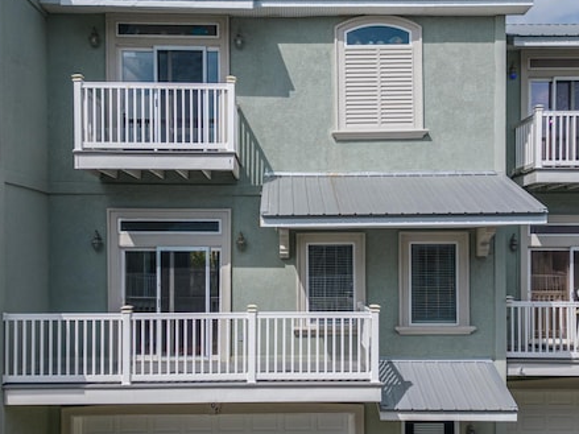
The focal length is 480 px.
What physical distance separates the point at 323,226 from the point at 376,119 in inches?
103

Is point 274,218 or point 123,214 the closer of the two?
point 274,218

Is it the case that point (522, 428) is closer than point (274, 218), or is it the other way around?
point (274, 218)

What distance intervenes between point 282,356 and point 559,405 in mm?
6373

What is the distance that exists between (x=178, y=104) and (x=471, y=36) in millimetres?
5338

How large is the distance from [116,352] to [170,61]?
525cm

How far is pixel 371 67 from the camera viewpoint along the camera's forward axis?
8715 millimetres

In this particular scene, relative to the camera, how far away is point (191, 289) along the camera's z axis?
8382 millimetres

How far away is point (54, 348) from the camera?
7.78 m

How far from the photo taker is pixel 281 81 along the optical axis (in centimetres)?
876

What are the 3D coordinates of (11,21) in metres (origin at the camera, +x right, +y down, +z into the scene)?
(-4.27, -2.97, 7.62)

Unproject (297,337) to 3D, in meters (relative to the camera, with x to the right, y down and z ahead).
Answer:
(0.14, 2.10, 8.15)

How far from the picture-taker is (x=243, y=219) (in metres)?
8.56

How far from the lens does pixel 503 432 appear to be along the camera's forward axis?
8028mm

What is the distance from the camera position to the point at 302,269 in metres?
8.43

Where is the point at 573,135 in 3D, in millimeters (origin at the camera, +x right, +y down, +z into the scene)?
(5141, -1466, 8708)

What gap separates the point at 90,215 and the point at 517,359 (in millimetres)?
7950

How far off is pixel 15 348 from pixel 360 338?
16.9 feet

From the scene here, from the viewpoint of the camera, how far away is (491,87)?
28.3 ft

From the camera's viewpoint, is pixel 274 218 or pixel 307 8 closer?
pixel 274 218

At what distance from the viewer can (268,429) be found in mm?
8423
